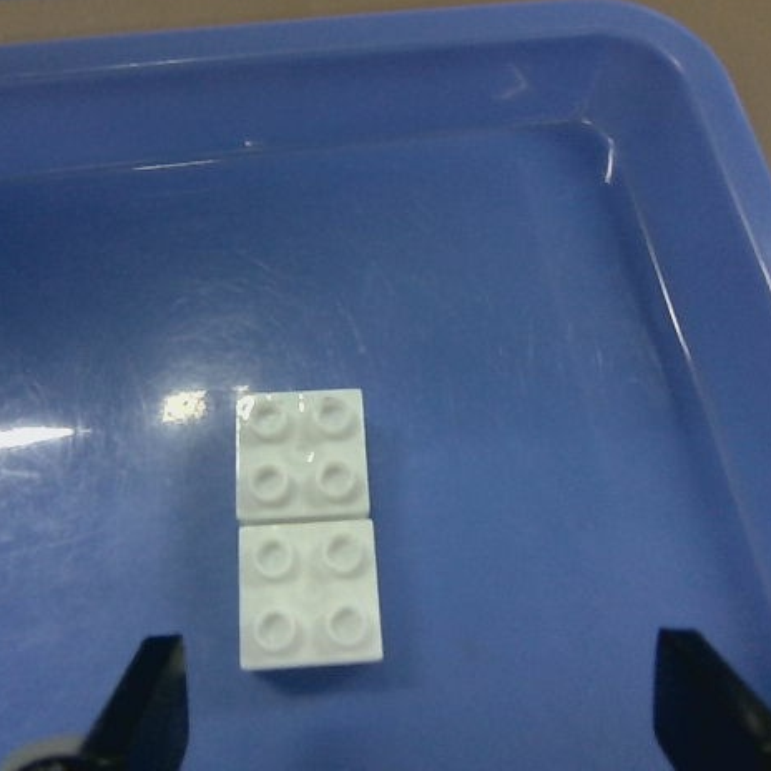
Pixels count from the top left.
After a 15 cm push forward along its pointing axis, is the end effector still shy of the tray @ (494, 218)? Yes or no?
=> no
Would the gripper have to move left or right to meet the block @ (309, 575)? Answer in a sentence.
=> For alignment with the block @ (309, 575), the direction of travel is left.
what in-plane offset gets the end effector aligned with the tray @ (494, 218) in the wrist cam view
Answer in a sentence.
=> To line the gripper up with the tray @ (494, 218), it should move 3.0 cm right and 9.9 cm up.
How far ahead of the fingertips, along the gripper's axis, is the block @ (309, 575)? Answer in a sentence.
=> Along the gripper's pointing direction, the block @ (309, 575) lies ahead of the fingertips by 2.0 cm.
